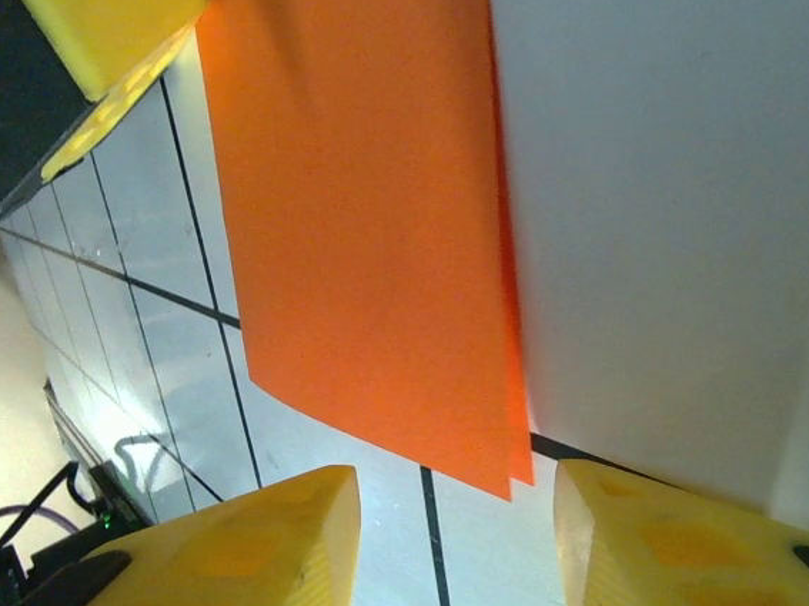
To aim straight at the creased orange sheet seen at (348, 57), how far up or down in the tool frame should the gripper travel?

0.063m up.

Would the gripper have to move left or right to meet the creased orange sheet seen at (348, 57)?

Left.

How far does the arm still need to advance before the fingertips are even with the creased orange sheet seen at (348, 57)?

0.044m.

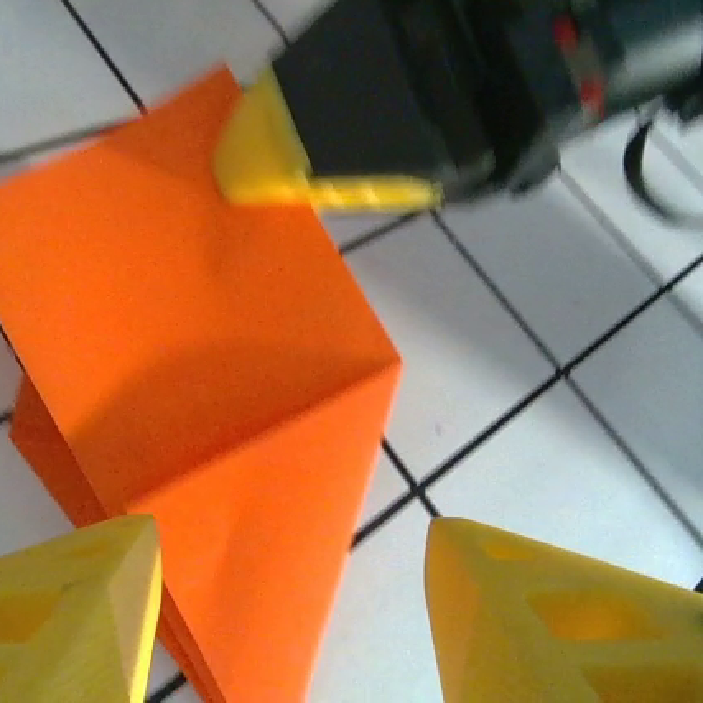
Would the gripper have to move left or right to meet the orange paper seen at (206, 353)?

Left.

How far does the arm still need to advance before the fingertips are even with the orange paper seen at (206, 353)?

0.093m.

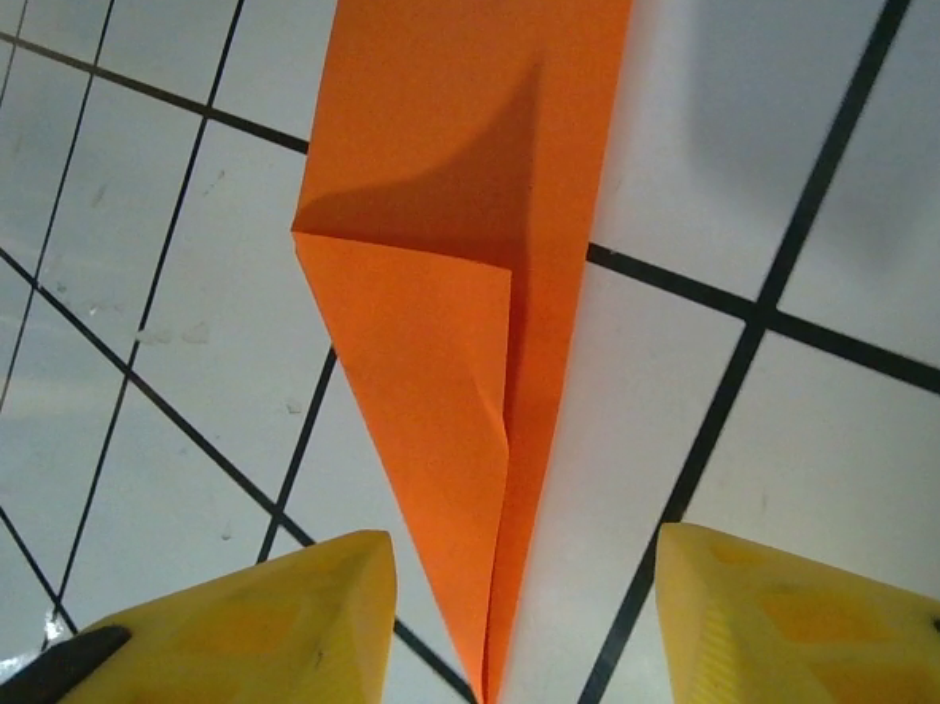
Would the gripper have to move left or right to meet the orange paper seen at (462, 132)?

Left.

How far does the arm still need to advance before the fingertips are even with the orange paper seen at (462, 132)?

0.089m.

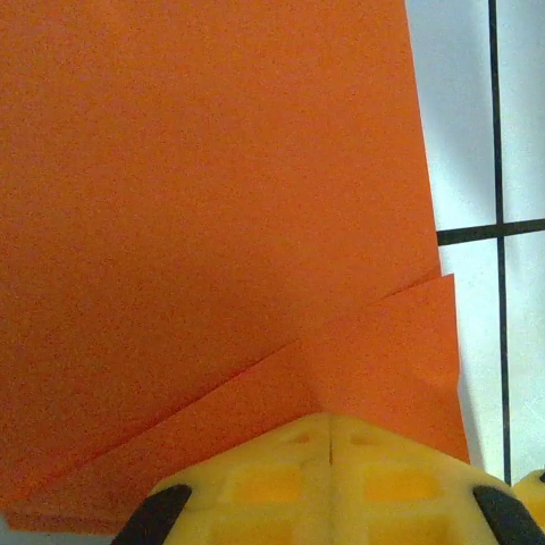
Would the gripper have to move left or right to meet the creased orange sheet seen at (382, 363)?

Right.

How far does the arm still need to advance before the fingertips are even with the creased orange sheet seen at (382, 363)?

0.016m.

